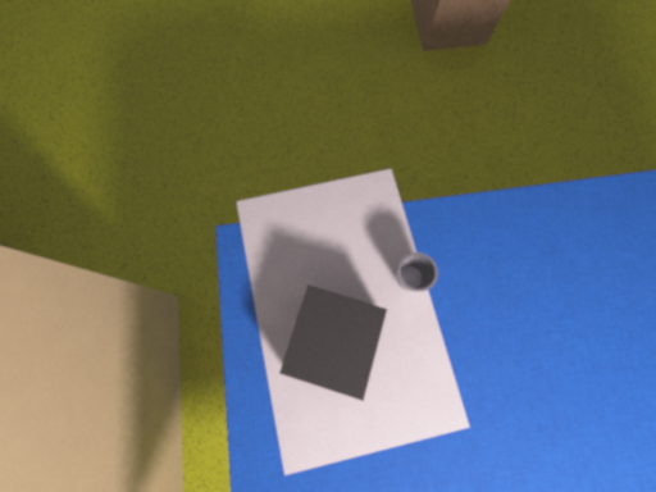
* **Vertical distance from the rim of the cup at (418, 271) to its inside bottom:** 4.9 cm
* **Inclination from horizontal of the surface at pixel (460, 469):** 0 deg
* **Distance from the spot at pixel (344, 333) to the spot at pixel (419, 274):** 16.5 cm
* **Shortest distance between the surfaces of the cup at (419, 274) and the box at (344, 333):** 4.4 cm
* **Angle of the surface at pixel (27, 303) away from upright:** 0 deg
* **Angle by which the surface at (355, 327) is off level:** 0 deg
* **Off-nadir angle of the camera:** 15 deg
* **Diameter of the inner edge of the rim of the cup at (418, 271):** 4.9 cm
